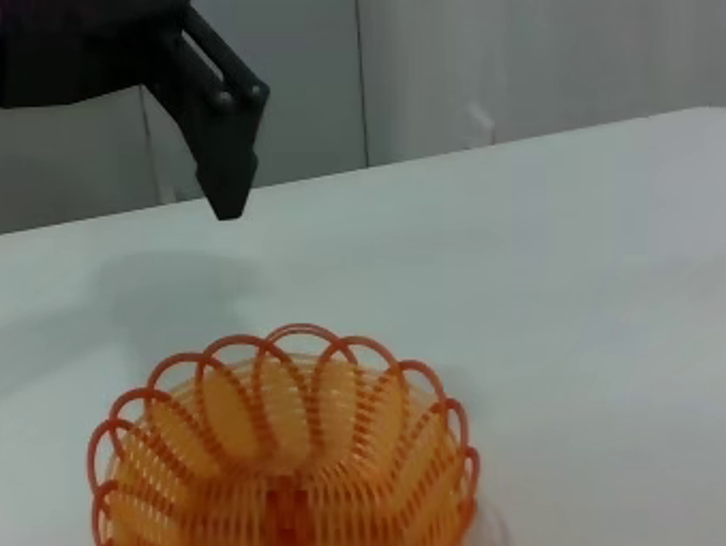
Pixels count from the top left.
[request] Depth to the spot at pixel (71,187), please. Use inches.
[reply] Roughly 79.6 inches.
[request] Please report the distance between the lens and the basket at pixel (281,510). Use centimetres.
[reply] The basket at pixel (281,510) sits about 48.0 centimetres away.
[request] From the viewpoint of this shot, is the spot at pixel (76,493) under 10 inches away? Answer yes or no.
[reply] No.
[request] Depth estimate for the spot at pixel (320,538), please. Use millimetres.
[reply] It's about 467 millimetres away.
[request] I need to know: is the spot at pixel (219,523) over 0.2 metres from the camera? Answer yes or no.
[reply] Yes.
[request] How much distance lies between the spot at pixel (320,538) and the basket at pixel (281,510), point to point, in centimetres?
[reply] I'd say 2.1 centimetres.
